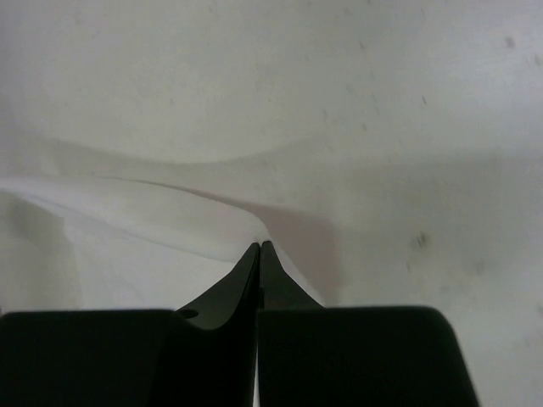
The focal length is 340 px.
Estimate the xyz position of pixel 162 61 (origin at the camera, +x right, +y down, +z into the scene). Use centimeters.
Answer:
(-9.1, -12.0, 27.4)

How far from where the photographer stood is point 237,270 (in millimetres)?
110

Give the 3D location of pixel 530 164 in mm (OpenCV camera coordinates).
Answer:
(127, -21, 162)

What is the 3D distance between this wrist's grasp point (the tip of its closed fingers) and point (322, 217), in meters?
0.088

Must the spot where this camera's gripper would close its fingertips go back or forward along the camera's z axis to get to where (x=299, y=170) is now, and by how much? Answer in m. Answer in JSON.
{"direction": "forward", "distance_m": 0.080}

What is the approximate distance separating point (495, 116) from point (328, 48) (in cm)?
10.0

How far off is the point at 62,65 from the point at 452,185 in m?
0.390

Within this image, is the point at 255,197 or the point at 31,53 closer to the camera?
the point at 255,197

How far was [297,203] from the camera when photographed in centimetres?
23.5

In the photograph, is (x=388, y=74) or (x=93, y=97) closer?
(x=388, y=74)

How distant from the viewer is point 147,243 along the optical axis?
334mm

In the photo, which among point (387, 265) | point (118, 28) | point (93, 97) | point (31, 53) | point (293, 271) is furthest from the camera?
point (31, 53)

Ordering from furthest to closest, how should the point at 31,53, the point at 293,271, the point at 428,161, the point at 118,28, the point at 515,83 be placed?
the point at 31,53
the point at 118,28
the point at 293,271
the point at 428,161
the point at 515,83

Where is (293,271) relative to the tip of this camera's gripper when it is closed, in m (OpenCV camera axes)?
(0.021, 0.029, 0.100)

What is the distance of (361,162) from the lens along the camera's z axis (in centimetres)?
20.6

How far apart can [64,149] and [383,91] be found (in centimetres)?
35.9

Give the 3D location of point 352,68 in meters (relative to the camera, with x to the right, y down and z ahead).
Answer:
(0.047, -0.082, 0.197)

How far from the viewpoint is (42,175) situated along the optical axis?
0.422m

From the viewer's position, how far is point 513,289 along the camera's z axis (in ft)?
0.580

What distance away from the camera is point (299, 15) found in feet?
0.680

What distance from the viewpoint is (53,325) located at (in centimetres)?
3.4

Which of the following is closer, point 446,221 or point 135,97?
point 446,221

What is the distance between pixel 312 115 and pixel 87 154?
268mm

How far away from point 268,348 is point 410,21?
7.79 inches

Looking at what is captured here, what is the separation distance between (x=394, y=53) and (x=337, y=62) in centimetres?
3.3

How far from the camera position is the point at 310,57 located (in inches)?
8.23

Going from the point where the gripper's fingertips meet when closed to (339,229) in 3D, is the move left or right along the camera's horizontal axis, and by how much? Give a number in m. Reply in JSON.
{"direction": "right", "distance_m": 0.049}
